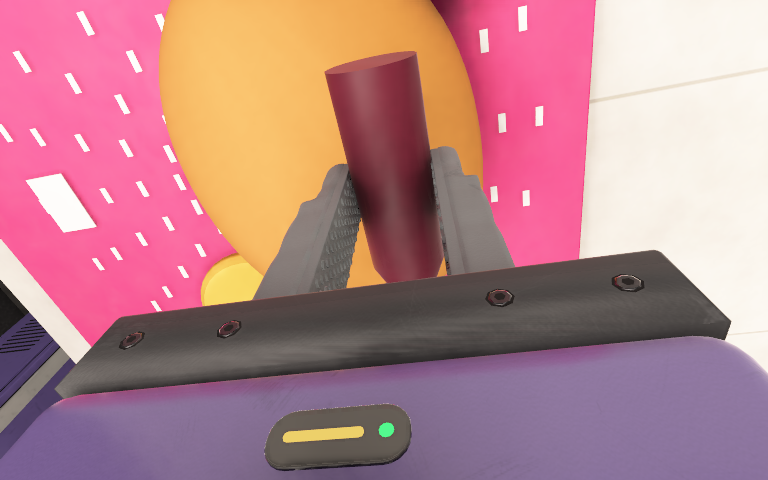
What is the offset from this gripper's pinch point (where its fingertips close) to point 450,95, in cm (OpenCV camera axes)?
(3.7, -6.4, 6.8)

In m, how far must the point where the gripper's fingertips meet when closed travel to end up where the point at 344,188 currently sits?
0.034

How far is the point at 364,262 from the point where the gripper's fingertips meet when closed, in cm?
10.1

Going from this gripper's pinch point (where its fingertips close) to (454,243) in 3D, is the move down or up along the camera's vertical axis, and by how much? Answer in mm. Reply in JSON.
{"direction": "down", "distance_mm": 29}

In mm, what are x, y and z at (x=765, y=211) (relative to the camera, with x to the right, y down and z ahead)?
(362, -27, 374)

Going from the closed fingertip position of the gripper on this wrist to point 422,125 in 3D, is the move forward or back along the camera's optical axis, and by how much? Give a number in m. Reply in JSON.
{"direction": "back", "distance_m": 0.029}

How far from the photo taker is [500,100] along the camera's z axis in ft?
1.057

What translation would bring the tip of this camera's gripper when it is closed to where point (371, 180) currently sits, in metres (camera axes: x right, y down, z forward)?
(-0.010, 0.004, -0.026)

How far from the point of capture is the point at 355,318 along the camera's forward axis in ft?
0.232

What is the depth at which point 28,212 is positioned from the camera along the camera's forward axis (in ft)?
1.328

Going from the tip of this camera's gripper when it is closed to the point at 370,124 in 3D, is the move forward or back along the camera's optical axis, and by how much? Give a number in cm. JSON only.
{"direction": "back", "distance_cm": 3.8}

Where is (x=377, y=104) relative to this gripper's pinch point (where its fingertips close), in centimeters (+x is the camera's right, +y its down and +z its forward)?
(-0.7, -2.0, -4.3)

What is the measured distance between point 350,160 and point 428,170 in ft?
0.106

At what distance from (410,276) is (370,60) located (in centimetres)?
9.2

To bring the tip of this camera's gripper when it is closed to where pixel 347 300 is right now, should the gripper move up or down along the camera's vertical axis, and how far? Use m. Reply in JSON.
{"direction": "down", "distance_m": 0.040}

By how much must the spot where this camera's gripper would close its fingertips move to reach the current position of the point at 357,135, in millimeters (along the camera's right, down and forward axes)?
(-15, -12, -34)

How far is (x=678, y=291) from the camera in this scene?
6.2 centimetres

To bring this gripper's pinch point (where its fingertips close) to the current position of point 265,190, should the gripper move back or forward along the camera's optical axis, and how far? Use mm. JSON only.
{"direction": "forward", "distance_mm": 62}

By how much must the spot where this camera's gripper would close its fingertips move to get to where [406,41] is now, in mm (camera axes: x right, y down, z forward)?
(8, -90, 51)

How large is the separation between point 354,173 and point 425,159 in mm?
30
